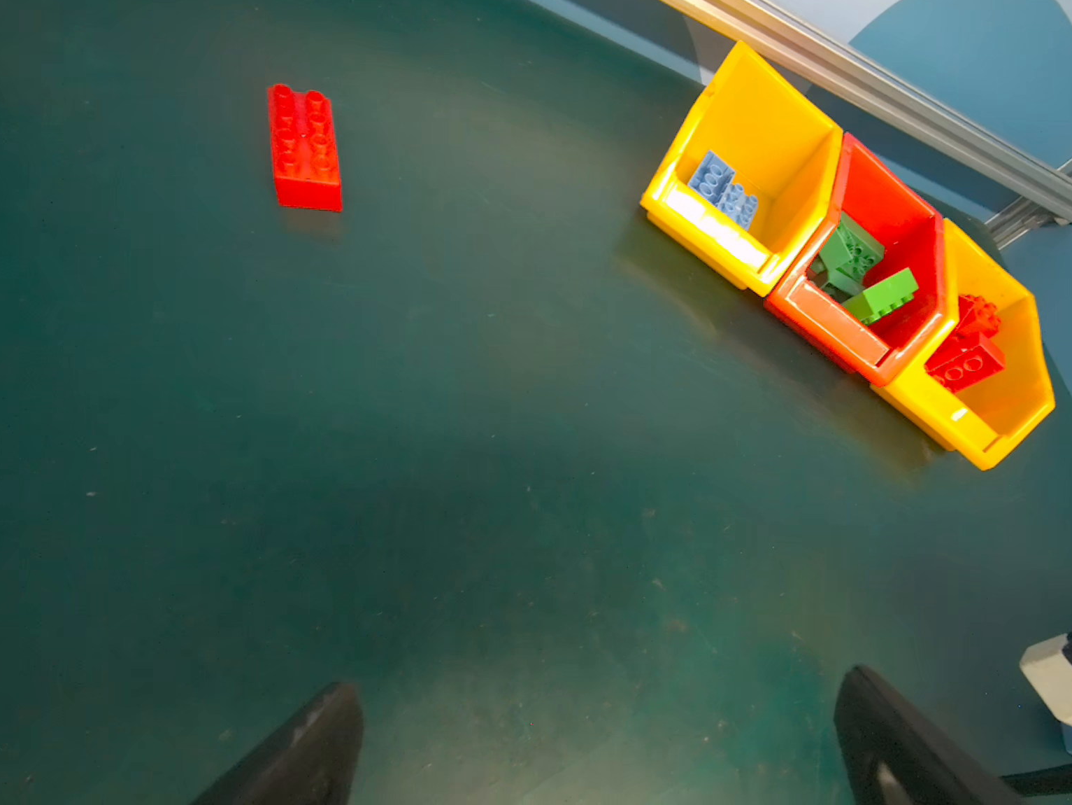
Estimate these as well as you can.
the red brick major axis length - 0.065 m
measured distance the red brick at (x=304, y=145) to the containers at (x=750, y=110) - 0.369 m
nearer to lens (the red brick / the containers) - The red brick
